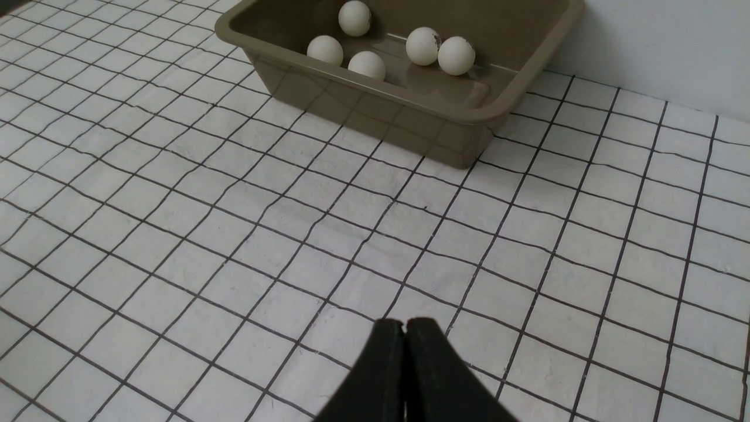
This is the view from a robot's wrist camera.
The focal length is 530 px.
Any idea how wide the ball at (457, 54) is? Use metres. 0.040 m.
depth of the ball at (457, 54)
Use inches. 22.9 in.
